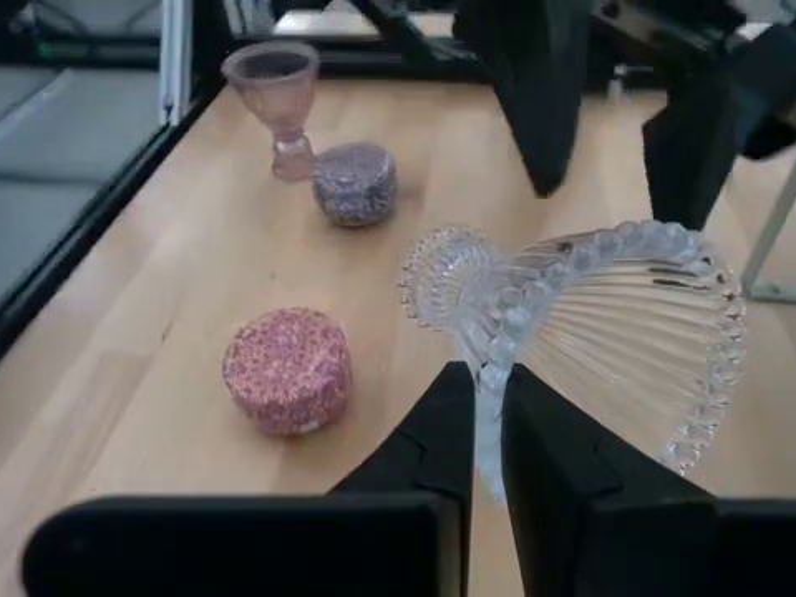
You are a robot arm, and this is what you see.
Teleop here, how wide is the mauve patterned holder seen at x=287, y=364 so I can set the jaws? ~5.8 cm
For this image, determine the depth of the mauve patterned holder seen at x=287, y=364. ~26.6 cm
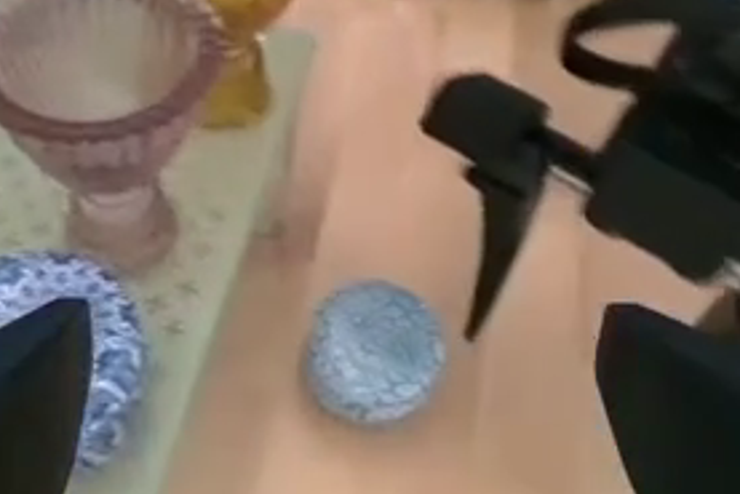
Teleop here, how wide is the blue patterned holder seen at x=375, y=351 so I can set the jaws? ~6.1 cm
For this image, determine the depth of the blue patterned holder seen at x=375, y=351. ~38.3 cm
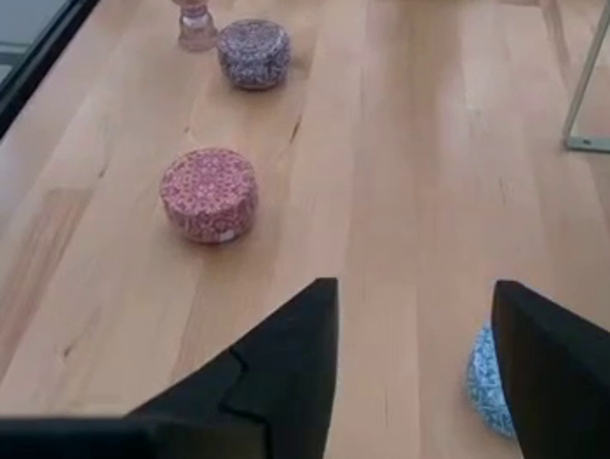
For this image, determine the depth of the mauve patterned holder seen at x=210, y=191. ~36.5 cm
